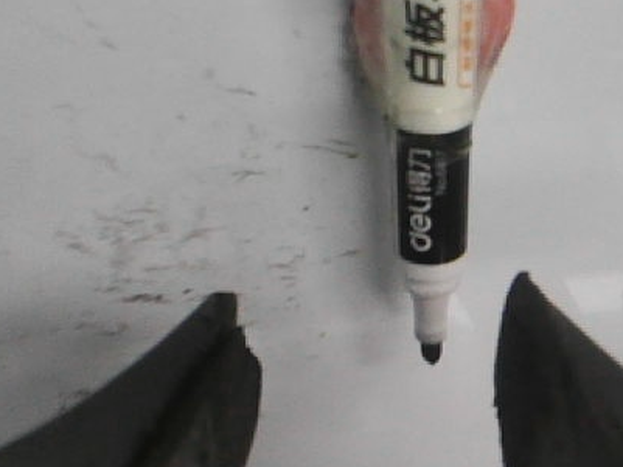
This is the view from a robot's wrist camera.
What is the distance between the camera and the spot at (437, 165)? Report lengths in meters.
I'd say 0.133 m.
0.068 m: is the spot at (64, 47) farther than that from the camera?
yes
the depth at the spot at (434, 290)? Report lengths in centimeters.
Close to 15.0 cm.
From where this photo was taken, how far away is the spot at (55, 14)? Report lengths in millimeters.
I'd estimate 142 mm.
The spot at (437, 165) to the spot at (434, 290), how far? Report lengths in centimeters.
The distance is about 2.9 cm.
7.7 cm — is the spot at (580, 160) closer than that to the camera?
no
